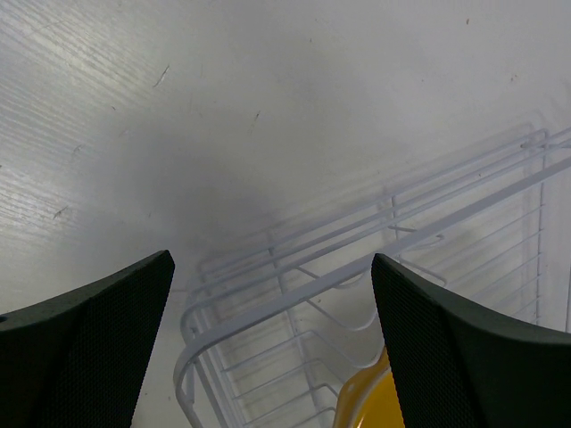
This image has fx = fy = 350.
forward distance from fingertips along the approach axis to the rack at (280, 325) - 3.4 centimeters
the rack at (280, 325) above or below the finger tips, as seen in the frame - below
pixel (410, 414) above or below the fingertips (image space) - below
